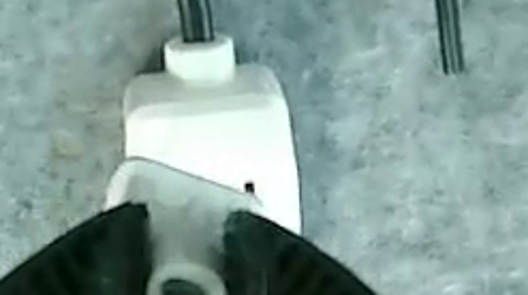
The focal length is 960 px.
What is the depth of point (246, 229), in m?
0.127
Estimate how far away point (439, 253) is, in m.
0.197
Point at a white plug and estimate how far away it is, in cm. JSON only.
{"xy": [180, 212], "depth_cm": 13.6}
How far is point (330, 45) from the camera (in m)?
0.177
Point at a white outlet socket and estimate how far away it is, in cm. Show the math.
Pixel: (210, 116)
Endpoints: (134, 79), (293, 148)
Apparent span = √((293 − 134)² + (148 − 79)²) = 173 px
Physical span ≈ 3.0 cm
Depth = focal length × physical span / apparent span = 960 × 3.0 / 173 = 16.6 cm
